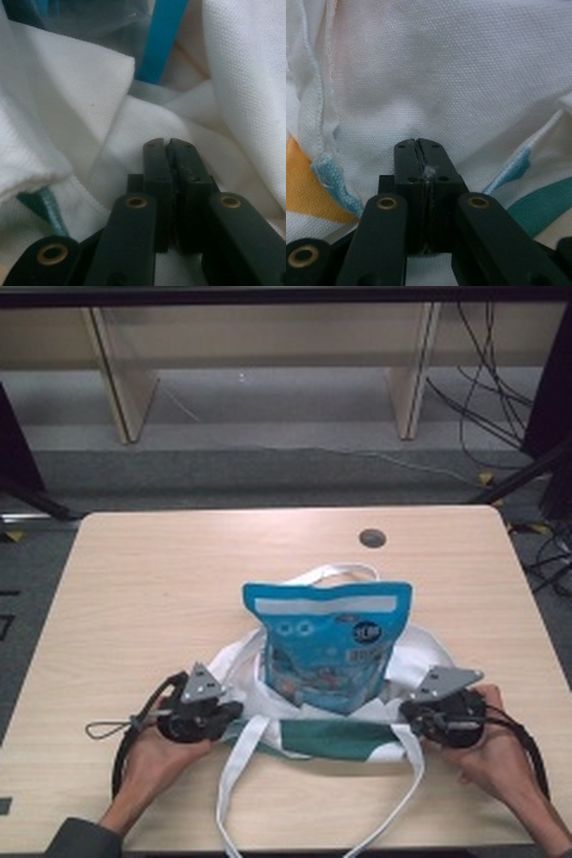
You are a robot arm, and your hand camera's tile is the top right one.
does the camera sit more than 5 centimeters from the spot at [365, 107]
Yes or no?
yes
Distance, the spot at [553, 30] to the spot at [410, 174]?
I'd say 6.8 centimeters.
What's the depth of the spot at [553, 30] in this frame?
That's 9.2 centimeters.
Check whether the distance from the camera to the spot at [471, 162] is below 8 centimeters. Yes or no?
no
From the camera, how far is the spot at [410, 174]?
8.0 centimeters.
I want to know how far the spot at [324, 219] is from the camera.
Roughly 8.5 centimeters.
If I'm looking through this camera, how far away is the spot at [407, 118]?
The spot at [407, 118] sits about 10.3 centimeters away.
